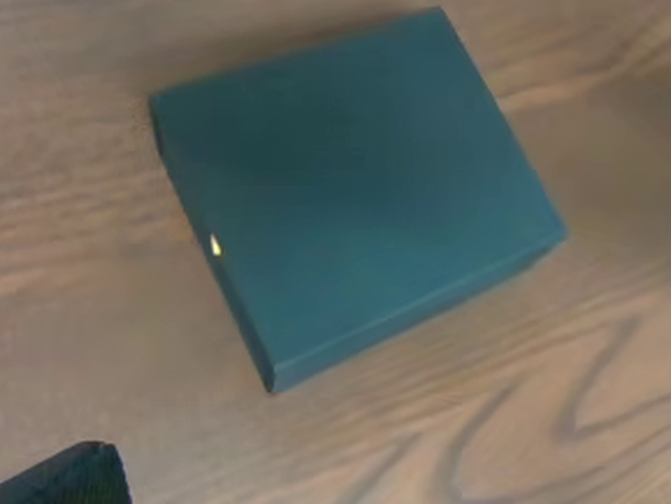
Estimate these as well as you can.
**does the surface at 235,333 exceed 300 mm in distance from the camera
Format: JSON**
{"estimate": true}

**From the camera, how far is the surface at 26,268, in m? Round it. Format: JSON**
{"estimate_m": 0.50}

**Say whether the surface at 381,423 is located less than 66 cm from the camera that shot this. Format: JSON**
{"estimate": true}

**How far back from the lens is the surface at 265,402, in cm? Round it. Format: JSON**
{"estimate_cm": 49}

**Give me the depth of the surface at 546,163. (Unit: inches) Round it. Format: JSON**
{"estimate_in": 23}

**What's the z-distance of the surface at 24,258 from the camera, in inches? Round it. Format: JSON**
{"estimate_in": 20}

